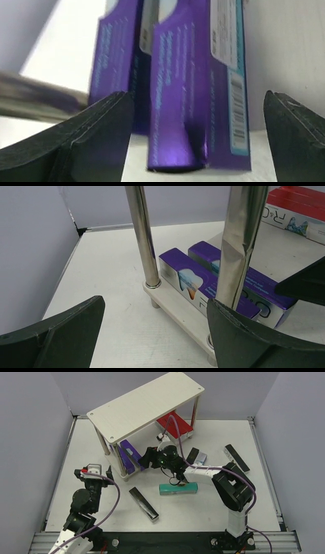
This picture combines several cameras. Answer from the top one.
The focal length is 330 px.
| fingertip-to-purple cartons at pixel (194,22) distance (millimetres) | 42 |
